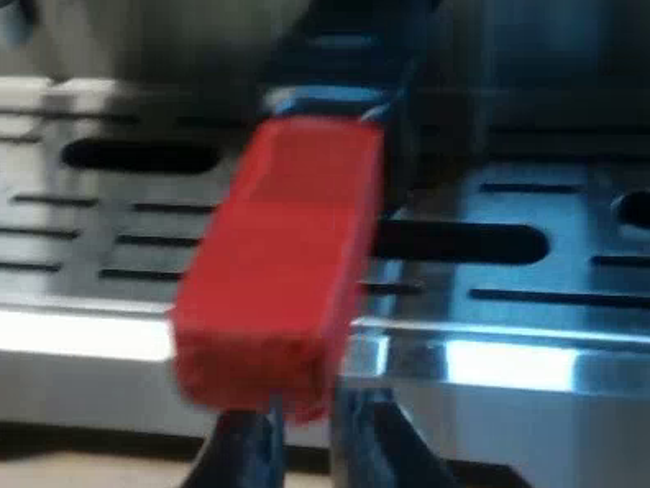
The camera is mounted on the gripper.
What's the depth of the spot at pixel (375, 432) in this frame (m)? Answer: 0.102 m.
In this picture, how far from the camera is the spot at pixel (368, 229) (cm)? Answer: 14.7 cm.
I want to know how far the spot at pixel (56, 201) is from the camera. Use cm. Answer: 32.9 cm.
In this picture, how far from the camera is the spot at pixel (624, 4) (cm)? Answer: 32.8 cm.
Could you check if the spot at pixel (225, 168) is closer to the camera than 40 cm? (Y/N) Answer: Y.
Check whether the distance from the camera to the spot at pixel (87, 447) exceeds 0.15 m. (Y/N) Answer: Y.
